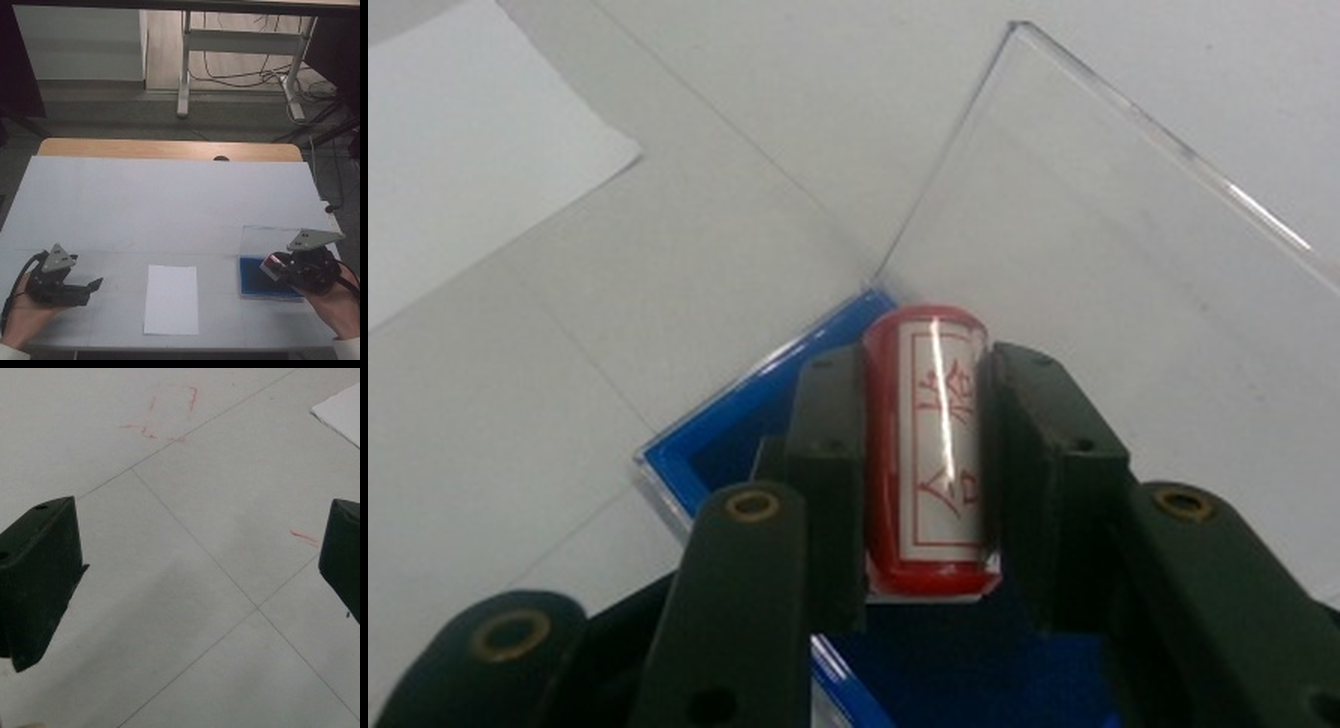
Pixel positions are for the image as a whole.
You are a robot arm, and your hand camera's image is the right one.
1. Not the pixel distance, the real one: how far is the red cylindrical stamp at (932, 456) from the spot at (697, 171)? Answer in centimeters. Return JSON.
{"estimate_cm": 17.8}
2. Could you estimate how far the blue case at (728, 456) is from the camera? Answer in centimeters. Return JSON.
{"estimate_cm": 17.7}
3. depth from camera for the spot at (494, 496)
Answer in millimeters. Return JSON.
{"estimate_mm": 185}
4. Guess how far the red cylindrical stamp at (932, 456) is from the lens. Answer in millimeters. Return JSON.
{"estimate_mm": 87}
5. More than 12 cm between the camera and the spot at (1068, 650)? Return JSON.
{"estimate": true}
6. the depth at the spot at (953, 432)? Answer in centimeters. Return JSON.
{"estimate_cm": 8.9}
